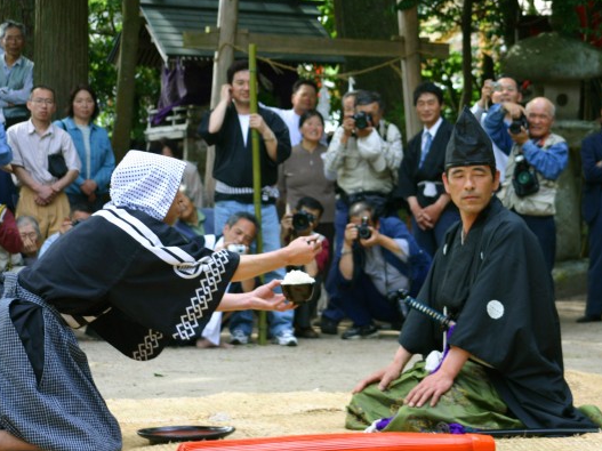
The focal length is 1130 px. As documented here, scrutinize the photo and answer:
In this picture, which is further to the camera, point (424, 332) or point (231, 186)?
point (231, 186)

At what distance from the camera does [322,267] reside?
838 centimetres

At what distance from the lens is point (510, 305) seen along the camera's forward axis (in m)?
4.26

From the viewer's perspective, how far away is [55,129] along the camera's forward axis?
26.3 ft

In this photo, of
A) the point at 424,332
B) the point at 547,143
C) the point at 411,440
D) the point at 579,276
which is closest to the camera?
the point at 411,440

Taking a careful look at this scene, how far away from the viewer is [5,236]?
24.4 ft

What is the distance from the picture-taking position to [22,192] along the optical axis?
797 centimetres

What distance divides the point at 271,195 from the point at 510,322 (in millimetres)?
3907

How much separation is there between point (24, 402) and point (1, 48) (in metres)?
5.62

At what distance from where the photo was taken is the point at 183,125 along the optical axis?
472 inches

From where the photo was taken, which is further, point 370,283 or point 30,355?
point 370,283

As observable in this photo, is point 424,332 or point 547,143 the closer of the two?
point 424,332

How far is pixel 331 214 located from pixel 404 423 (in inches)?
179

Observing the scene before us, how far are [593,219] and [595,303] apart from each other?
65 cm

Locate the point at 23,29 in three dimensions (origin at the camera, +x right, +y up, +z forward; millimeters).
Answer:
(-2173, 1538, 8828)

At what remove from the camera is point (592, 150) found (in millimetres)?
8540

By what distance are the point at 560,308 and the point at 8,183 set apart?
458cm

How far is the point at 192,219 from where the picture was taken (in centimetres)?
820

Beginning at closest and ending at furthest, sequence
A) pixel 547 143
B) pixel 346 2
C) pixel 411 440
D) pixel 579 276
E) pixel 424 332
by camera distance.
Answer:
1. pixel 411 440
2. pixel 424 332
3. pixel 547 143
4. pixel 579 276
5. pixel 346 2

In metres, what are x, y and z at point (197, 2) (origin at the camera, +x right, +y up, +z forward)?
(-1.12, 2.40, 12.16)

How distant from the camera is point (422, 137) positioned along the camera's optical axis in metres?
8.04

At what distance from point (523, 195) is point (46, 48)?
4.03m

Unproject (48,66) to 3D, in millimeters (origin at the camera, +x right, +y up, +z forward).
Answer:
(-2044, 1286, 9134)
